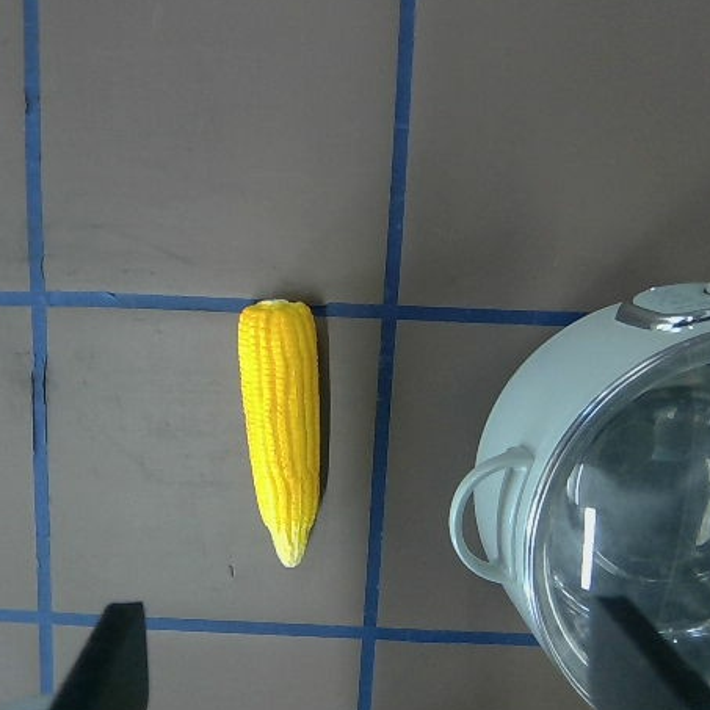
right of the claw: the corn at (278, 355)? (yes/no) No
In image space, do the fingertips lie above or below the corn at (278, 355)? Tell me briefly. The fingertips appear below the corn at (278, 355) in the photo.
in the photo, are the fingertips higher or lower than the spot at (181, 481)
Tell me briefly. The fingertips are lower in the photo.
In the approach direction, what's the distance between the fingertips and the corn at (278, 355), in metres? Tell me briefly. To be level with the corn at (278, 355), the gripper must still advance 0.296 m.
